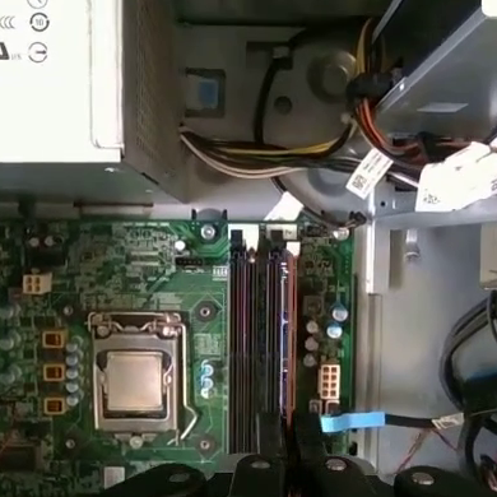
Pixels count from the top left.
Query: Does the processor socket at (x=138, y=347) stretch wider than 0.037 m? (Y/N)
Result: Y
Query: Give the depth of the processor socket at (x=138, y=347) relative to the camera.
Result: ~0.272 m
